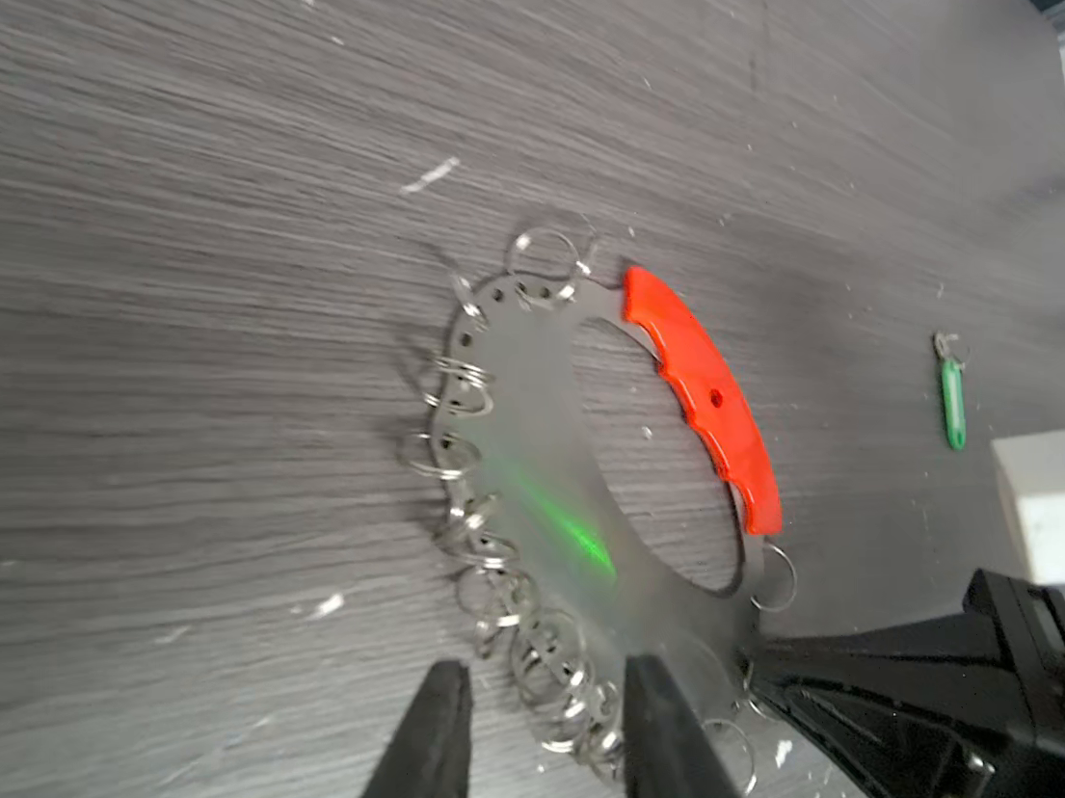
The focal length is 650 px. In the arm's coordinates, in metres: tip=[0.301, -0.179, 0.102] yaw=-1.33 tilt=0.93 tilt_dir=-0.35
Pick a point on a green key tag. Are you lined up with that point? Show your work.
Green key tag: at (954, 405)
Where the gripper would land if lowered straight down: (335, 622)
Gap right in the image ≈ 0.352 m
Gap up in the image ≈ 0.080 m
Image right, in the arm's axes = (cos(yaw), sin(yaw)) = (cos(-1.33), sin(-1.33)) = (0.238, -0.971)
Image up, in the arm's axes = (-sin(yaw), cos(yaw)) = (0.971, 0.238)
Move = gap right · image right + gap up · image up = 0.352 · (0.238, -0.971) + 0.080 · (0.971, 0.238) = (0.161, -0.323) m
New position = tip + move = (0.301, -0.179) + (0.161, -0.323) = (0.462, -0.502) m
Length of the move = √(0.161² + (-0.323)²) = 0.361 m
Lined up (within 0.02 m)? 0.361 ≥ 0.02, so no
